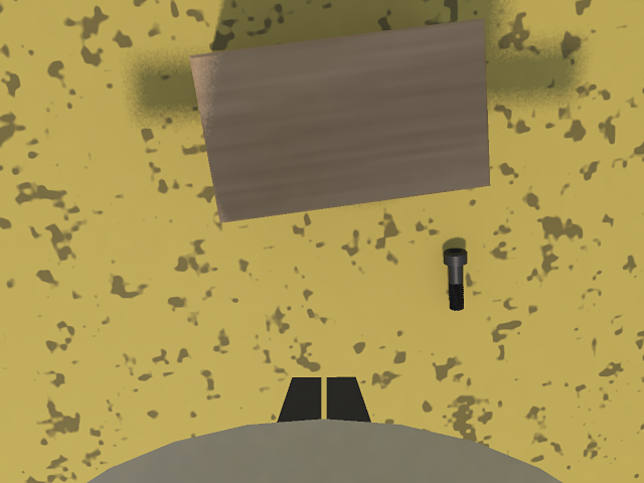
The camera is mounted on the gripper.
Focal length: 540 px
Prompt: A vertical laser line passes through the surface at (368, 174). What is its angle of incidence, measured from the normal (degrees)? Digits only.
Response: 0

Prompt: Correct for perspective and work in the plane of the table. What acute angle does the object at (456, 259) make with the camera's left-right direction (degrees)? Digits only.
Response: 84

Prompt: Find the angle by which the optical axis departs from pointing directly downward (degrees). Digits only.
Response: 17

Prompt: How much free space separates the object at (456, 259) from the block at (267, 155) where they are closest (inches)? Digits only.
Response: 1.1

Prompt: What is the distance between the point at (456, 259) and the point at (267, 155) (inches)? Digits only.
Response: 3.0

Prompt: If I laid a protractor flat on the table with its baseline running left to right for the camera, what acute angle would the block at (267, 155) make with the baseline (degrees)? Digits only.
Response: 7

